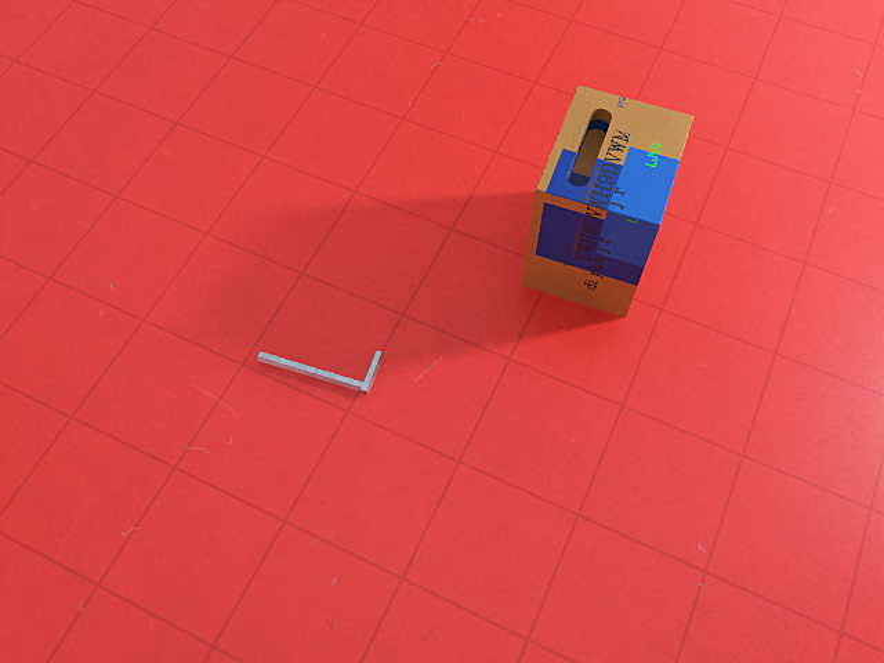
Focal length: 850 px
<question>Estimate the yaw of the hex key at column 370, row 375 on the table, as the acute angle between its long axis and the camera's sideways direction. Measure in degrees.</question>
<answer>18°</answer>
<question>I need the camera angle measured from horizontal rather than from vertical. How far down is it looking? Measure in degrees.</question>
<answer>61°</answer>
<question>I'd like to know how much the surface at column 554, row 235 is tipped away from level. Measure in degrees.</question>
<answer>90°</answer>
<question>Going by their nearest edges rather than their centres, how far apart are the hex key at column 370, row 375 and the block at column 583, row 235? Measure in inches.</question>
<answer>3.0 inches</answer>
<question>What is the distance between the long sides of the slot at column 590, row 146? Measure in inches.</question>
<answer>0.4 inches</answer>
